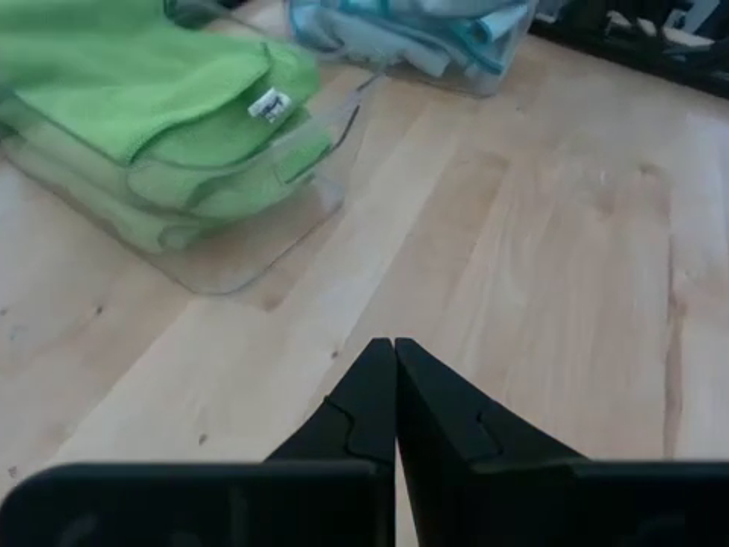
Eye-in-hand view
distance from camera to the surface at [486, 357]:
29cm
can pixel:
Can not visible
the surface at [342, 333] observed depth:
29cm
